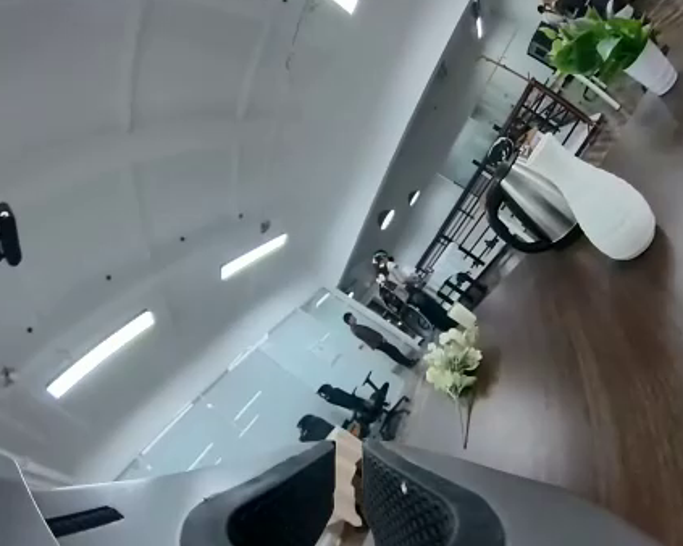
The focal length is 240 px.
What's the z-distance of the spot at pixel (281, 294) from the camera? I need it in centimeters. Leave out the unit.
445.8
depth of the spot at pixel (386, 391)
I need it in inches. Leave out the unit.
117.2
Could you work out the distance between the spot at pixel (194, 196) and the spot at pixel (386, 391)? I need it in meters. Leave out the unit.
3.572
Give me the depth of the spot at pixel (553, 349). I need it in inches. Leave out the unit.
11.5
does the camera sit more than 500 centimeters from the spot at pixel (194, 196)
No
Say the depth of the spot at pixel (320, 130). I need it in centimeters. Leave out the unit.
365.1
